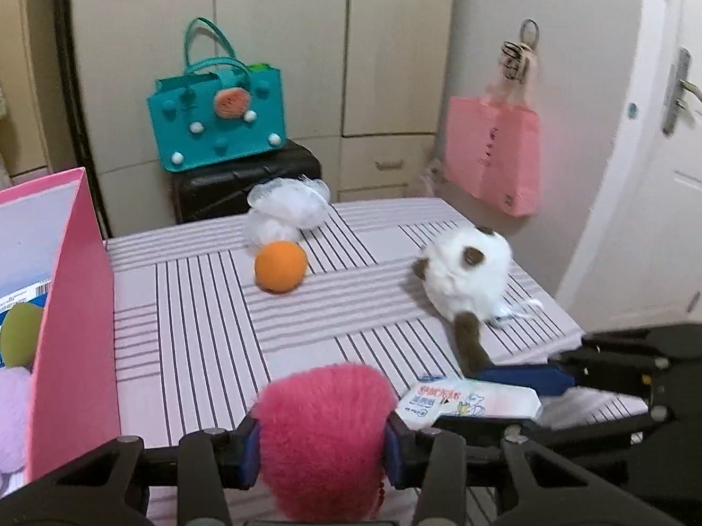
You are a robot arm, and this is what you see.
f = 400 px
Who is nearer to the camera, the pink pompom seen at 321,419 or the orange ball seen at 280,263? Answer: the pink pompom
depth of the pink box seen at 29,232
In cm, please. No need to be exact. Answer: roughly 26 centimeters
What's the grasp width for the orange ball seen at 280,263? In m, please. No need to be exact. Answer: roughly 0.04 meters
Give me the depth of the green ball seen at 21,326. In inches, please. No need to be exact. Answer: roughly 9 inches
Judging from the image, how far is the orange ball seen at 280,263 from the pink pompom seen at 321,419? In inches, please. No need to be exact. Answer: roughly 8 inches
